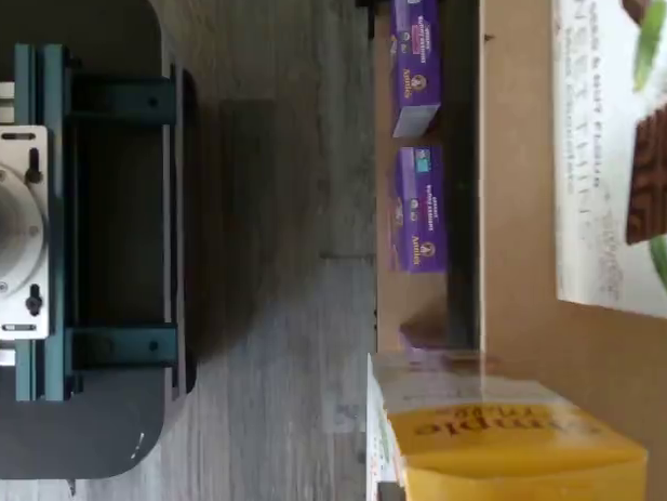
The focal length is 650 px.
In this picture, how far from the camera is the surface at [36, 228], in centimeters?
Maybe 57.6 cm.
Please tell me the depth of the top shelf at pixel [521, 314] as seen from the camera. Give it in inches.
Its depth is about 10.3 in.
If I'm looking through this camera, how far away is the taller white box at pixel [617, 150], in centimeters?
It's roughly 19.7 cm from the lens.
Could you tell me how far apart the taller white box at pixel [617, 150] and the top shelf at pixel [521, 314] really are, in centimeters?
approx 8.6 cm
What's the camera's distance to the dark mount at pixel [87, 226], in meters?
Roughly 0.654 m.
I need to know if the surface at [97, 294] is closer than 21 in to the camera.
No.
